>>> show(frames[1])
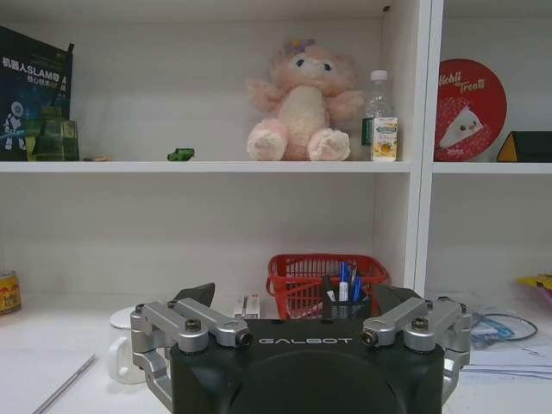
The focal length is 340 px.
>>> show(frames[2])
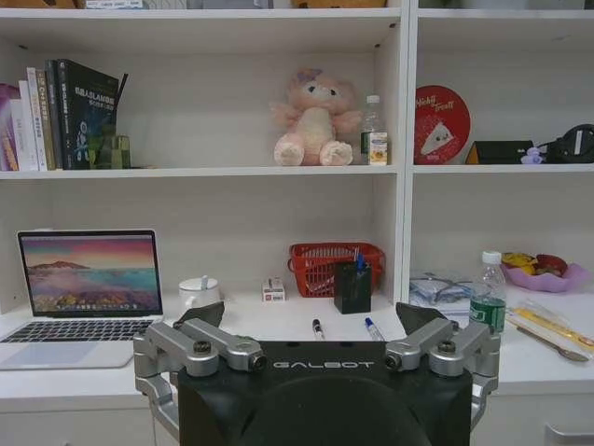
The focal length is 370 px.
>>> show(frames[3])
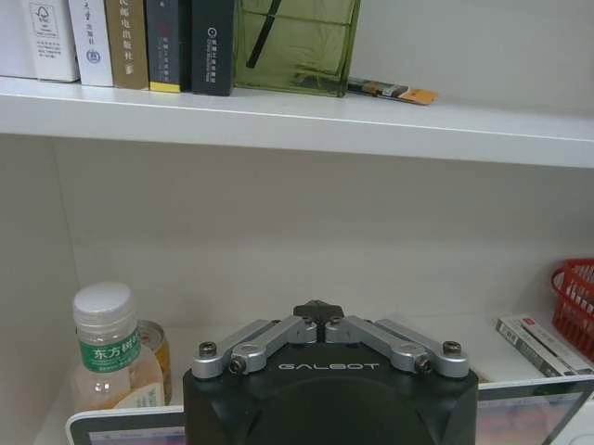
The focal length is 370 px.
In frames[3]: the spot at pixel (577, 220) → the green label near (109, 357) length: 630 mm.
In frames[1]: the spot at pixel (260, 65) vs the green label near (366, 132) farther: The spot at pixel (260, 65).
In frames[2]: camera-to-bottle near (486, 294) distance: 696 mm.
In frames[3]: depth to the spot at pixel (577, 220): 542 mm.
